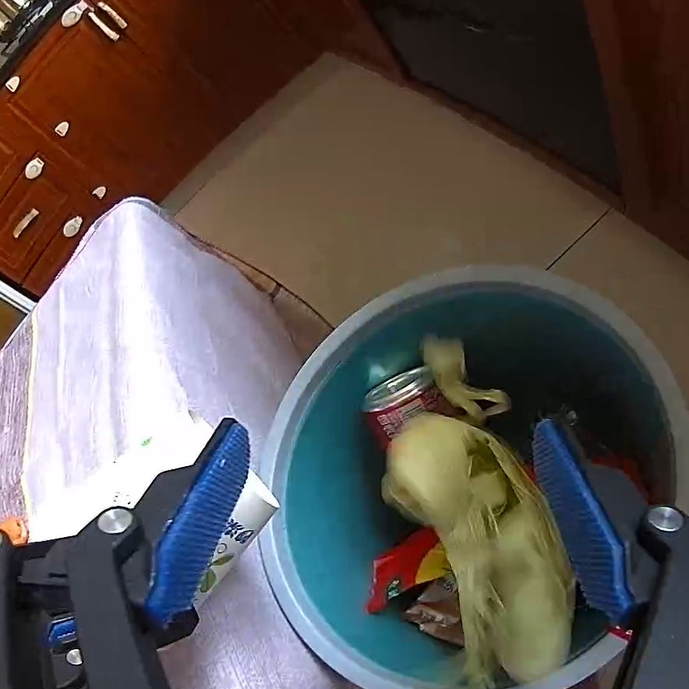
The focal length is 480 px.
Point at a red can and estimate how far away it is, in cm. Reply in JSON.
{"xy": [405, 396], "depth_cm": 27.9}
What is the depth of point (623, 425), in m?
0.238
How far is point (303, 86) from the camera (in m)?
1.377
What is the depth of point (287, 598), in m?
0.216
